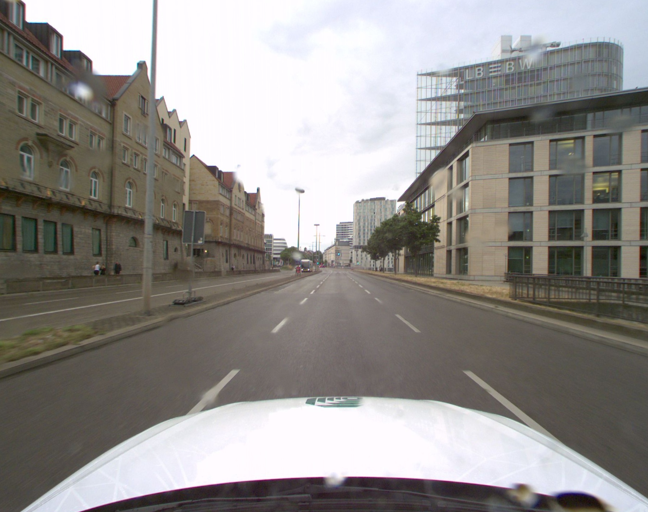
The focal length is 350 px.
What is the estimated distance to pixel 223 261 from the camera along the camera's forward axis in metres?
63.3

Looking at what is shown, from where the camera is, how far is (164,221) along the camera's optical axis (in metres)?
42.6

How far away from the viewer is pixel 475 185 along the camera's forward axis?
3851 centimetres

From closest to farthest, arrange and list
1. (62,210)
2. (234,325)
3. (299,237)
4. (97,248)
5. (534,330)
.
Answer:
(534,330), (234,325), (62,210), (97,248), (299,237)

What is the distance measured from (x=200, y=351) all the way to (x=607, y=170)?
138 ft

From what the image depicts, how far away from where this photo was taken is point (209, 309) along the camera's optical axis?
41.6 ft

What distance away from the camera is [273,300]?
1588 centimetres

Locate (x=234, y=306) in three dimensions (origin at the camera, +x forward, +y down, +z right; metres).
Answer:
(13.63, 1.95, -3.48)

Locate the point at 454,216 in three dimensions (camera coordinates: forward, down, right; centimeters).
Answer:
(4423, -498, 1655)

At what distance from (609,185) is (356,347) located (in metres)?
45.1

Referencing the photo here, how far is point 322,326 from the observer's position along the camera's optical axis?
880cm

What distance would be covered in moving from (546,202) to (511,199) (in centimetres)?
333

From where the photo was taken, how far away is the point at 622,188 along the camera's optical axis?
3368 cm

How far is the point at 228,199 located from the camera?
66.7 meters

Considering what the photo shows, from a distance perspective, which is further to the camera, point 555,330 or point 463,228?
point 463,228

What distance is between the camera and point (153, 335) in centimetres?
807

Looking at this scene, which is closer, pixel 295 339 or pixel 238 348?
pixel 238 348

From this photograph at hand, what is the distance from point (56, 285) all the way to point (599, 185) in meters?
50.5

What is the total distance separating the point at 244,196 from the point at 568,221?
195 feet

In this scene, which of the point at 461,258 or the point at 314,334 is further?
the point at 461,258

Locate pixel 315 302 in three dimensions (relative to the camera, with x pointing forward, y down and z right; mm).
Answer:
(15171, 2003, -370)

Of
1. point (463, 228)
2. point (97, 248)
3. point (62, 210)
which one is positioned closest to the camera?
point (62, 210)

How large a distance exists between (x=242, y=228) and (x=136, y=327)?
68312mm
